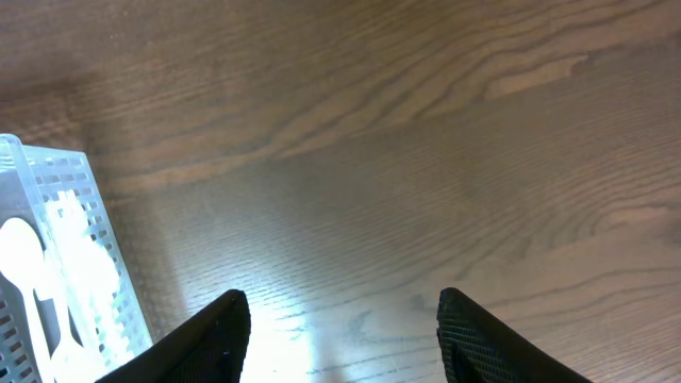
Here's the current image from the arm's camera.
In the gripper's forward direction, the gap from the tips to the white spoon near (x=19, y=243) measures 8 inches.
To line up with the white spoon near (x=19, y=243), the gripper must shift left.
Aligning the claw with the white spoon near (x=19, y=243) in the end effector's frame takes 12 inches left and 4 inches down.
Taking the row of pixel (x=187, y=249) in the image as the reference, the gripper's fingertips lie below it.
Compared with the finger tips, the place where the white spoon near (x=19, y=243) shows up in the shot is higher.
